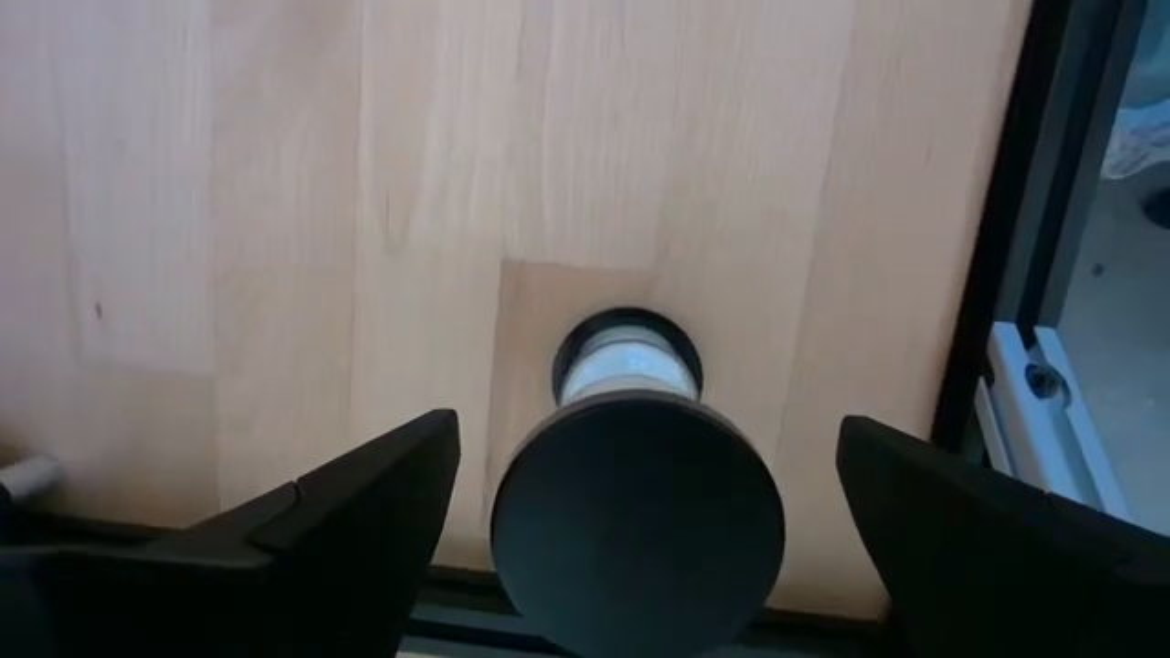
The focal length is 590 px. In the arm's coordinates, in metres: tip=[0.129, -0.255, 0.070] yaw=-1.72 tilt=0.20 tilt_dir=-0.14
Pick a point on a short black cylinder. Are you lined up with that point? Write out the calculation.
Short black cylinder: at (637, 521)
Where the gripper would land: (645, 437)
Offset right in the picture: about -0.002 m
Offset up in the picture: about -0.005 m
Picture right, in the arm's axes = (cos(yaw), sin(yaw)) = (cos(-1.72), sin(-1.72)) = (-0.149, -0.989)
Picture up, in the arm's axes = (-sin(yaw), cos(yaw)) = (0.989, -0.149)
Move = offset right * picture right + offset up * picture up = -0.002 * (-0.149, -0.989) + (-0.005) * (0.989, -0.149) = (-0.005, 0.003) m
Goal = tip + move = (0.129, -0.255) + (-0.005, 0.003) = (0.124, -0.252) m
Length of the move = sqrt((-0.005)^2 + 0.003^2) = 0.006 m
Lined up (within 0.02 m)? 0.006 < 0.02, so yes
